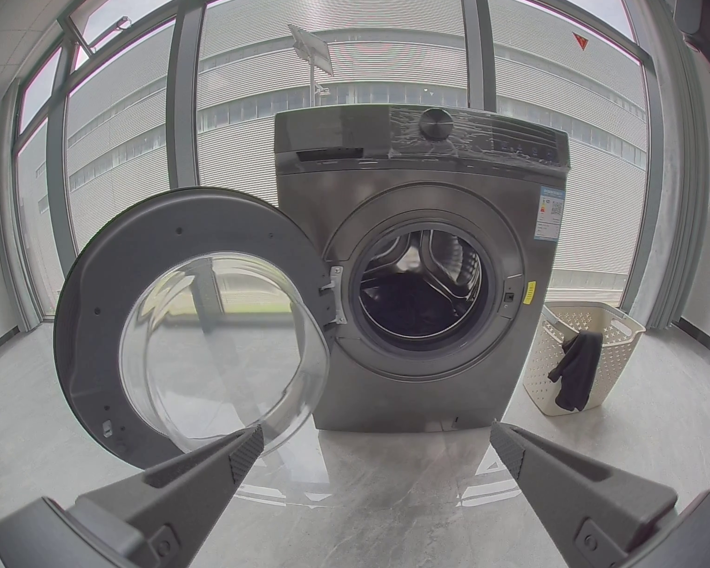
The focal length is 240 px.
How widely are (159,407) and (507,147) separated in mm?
683

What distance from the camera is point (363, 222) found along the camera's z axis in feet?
1.510

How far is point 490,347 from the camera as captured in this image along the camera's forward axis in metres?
0.523

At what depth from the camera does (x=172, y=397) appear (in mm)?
253

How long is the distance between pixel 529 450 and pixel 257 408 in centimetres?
38.2

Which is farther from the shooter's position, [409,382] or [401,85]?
[401,85]

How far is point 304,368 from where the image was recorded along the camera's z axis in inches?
14.49

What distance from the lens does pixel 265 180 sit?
3.822 ft

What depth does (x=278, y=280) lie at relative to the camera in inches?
14.16

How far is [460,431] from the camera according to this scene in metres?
0.636

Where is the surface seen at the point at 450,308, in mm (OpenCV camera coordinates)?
(271, 69, 655)

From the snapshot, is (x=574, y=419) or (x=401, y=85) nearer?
(x=574, y=419)

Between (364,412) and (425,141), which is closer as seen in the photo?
(425,141)

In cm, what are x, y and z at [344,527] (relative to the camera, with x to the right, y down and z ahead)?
(-3.6, 56.4, 40.0)

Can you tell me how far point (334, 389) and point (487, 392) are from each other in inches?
16.69

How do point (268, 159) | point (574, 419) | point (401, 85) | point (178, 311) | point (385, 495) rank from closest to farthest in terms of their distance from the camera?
point (178, 311)
point (385, 495)
point (574, 419)
point (401, 85)
point (268, 159)

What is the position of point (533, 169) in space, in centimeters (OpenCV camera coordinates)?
(33.8, -23.1, 37.5)

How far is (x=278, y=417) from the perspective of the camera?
335 millimetres

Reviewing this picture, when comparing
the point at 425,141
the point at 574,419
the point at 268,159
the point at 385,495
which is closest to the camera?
the point at 425,141

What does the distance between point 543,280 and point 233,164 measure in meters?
1.405

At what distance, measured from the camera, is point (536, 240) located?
424 mm

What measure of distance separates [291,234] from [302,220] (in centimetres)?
10.2

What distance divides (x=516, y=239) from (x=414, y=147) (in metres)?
0.272
